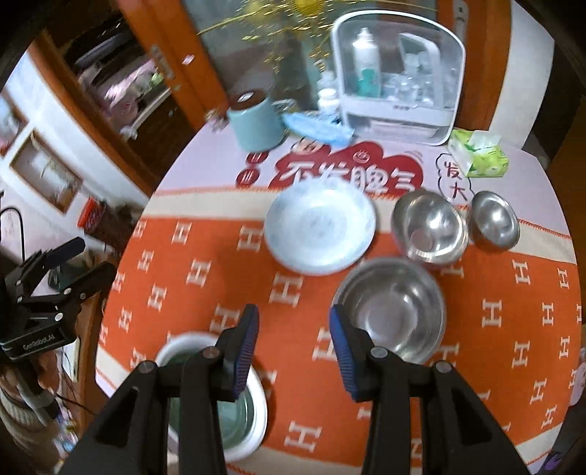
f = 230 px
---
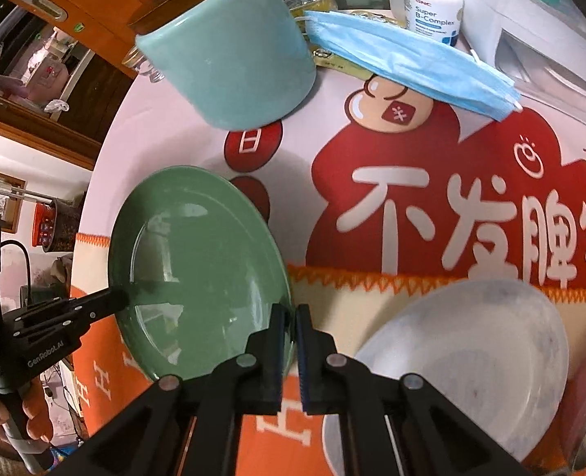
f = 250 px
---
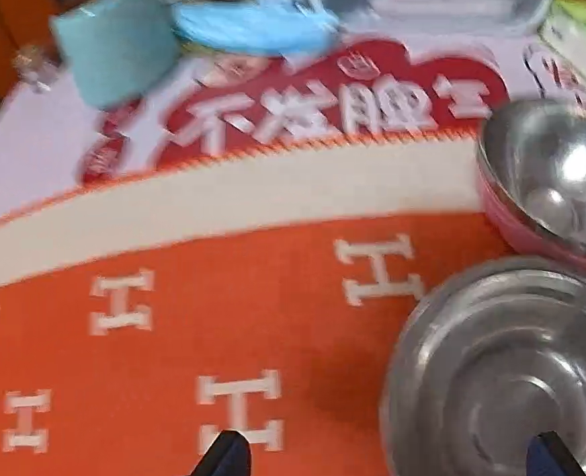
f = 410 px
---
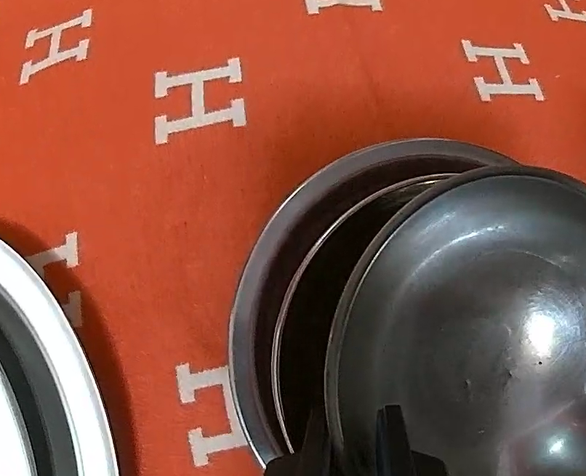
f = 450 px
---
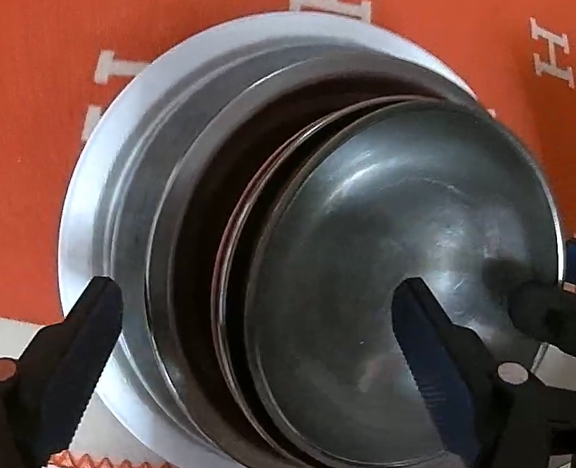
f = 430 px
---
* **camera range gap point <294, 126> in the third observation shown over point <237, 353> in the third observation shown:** 10 centimeters
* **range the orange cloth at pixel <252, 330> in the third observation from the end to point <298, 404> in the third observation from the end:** 5 centimeters
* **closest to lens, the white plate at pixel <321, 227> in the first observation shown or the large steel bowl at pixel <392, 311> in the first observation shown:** the large steel bowl
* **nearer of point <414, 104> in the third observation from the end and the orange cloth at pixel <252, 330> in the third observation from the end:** the orange cloth at pixel <252, 330> in the third observation from the end
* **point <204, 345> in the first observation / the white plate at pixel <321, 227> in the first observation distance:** 27 centimeters
